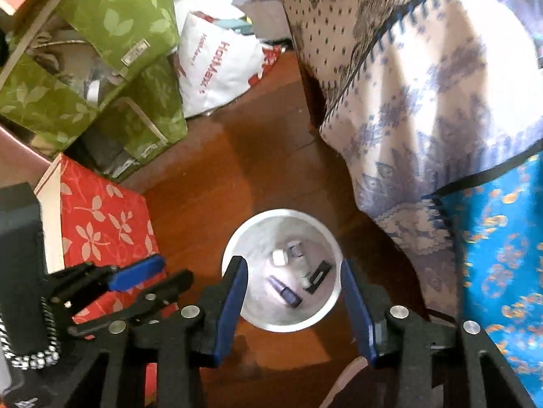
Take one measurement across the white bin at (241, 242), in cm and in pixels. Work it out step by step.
Actual size ≈ 18.7 cm
Edge pixels: (260, 212), (310, 326)
Size in the image = √((310 − 260)² + (326 − 212)²) = 124 px
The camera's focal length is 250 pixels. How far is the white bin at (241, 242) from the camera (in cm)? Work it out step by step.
Distance = focal length × actual size / size in the image = 250 × 18.7 / 124 = 37.7 cm
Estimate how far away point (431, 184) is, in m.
0.156
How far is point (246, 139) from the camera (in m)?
0.666
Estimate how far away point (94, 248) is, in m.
0.376
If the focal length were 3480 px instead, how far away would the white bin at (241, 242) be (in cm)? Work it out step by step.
Distance = focal length × actual size / size in the image = 3480 × 18.7 / 124 = 524.8 cm
